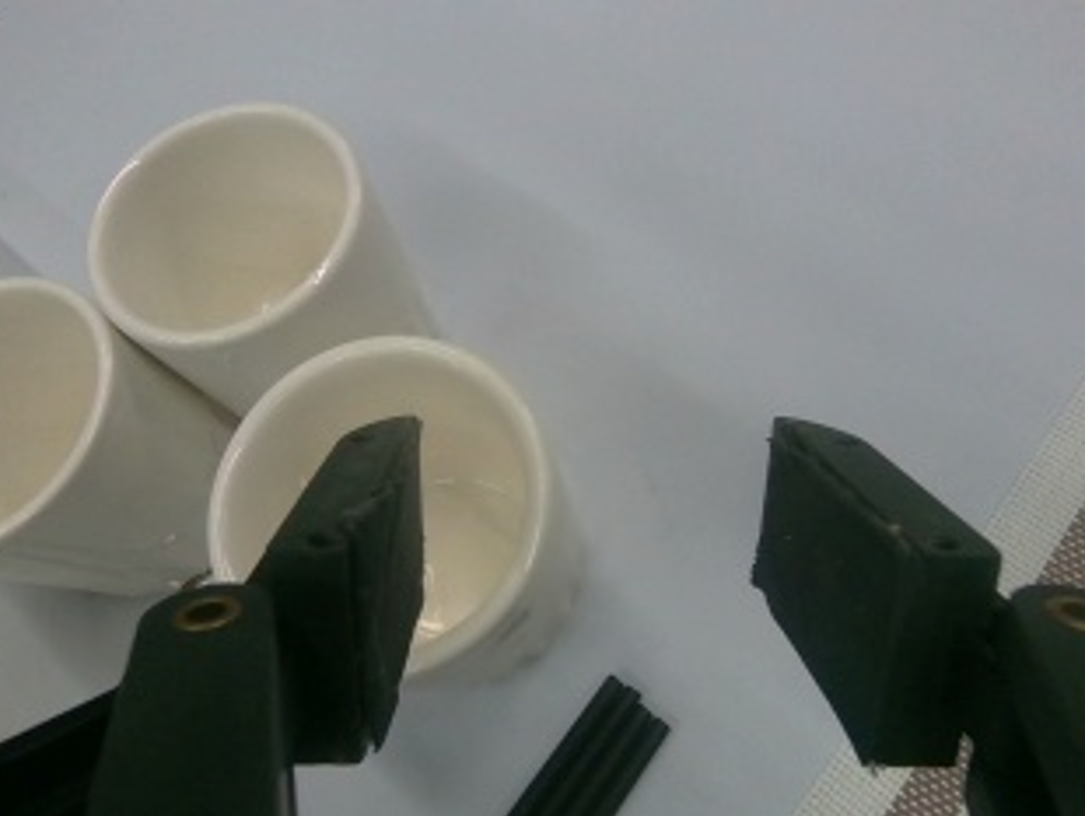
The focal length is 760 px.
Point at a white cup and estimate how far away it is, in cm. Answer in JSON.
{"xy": [33, 446], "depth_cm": 19.7}
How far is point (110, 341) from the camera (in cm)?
15.7
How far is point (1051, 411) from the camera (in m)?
0.188
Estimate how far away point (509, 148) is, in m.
0.244
